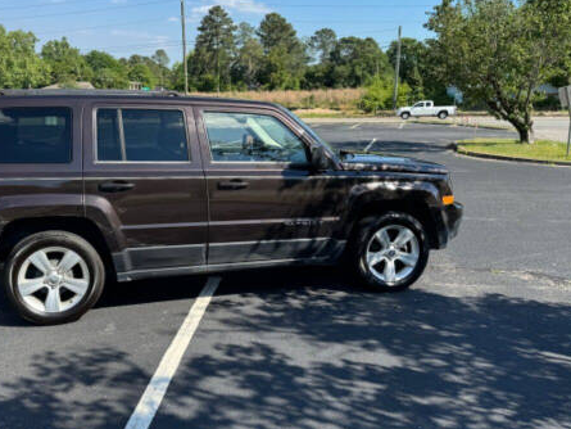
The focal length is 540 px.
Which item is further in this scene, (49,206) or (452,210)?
(452,210)

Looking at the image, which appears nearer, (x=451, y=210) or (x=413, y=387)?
(x=413, y=387)

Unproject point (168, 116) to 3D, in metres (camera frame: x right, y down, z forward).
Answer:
(-1.01, -0.84, 4.51)

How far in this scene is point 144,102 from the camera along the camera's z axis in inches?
175

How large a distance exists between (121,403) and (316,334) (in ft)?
5.38

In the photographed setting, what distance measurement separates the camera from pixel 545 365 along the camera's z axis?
398 cm

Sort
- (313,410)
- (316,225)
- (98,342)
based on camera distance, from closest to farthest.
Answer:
(313,410) < (98,342) < (316,225)

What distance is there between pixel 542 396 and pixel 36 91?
14.5 ft

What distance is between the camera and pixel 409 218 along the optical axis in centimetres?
524

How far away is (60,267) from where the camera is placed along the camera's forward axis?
4.28 m

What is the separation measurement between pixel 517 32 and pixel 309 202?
16093 millimetres

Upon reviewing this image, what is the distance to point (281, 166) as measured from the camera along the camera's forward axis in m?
4.78

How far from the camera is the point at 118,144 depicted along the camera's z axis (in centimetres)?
434

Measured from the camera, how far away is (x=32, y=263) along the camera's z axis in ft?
13.8

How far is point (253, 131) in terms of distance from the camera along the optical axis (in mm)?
4799

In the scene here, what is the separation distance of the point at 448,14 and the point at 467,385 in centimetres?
1820

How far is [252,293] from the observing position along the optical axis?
17.0ft

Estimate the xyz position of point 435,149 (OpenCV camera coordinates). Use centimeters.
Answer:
(575, -253, 2120)

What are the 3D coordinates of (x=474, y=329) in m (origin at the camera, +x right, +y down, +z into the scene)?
(1.51, 0.92, 4.53)

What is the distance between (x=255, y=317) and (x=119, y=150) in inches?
71.4

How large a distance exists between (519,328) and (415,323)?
0.82 meters

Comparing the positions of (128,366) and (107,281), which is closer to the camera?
(128,366)

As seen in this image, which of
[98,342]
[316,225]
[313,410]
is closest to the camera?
[313,410]
